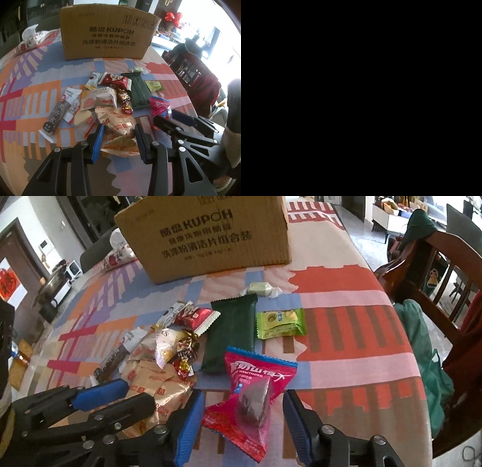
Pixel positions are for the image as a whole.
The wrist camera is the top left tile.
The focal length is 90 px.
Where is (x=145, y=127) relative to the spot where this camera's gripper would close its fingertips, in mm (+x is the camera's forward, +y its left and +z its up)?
(29, -47, -11)

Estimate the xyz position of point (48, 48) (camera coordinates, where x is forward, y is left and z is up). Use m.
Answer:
(0.229, 0.269, 0.204)

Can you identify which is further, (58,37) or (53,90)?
(58,37)

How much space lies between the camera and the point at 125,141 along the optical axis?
4.09 inches

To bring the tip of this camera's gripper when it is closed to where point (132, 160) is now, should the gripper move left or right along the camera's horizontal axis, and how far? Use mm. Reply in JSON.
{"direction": "right", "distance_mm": 21}

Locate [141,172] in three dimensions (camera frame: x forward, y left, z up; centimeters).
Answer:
(11.9, -3.6, -11.6)

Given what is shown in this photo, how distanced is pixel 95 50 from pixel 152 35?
0.154 meters

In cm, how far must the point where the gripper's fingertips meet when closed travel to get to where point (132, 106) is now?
5.8

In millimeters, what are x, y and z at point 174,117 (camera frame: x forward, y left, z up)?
(159, -110, -30)

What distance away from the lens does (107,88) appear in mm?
153

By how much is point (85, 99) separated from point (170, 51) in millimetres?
567

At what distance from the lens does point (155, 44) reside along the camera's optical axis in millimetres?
1876

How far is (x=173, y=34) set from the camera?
1677 millimetres

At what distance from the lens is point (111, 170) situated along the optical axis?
0.114m

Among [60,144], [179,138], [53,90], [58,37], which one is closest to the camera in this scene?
[179,138]

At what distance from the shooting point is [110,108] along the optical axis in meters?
0.145

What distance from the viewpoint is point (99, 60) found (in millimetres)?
225

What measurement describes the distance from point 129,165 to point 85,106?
0.387ft

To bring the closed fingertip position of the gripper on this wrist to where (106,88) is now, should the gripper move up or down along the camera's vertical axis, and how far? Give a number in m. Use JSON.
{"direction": "up", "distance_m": 0.058}

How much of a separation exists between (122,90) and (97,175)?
156mm

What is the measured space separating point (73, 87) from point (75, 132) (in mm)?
91

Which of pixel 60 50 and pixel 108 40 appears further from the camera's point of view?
pixel 60 50

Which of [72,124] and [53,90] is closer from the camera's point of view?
[72,124]

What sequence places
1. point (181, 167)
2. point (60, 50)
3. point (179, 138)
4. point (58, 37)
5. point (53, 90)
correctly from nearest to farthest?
point (181, 167) < point (179, 138) < point (53, 90) < point (60, 50) < point (58, 37)

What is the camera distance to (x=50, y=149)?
106 millimetres

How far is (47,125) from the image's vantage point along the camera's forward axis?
109 millimetres

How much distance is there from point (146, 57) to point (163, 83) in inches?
4.51
